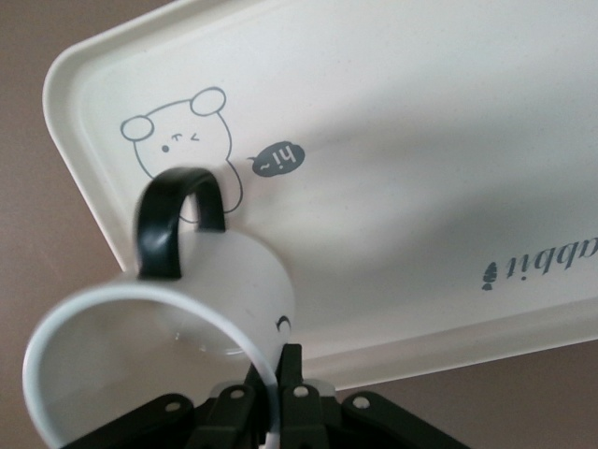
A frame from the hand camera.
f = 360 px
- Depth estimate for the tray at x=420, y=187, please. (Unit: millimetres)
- 185 millimetres
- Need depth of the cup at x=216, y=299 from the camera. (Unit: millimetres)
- 125 millimetres
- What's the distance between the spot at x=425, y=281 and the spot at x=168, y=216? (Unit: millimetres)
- 143 millimetres
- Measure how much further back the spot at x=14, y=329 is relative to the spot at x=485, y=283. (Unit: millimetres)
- 39 millimetres
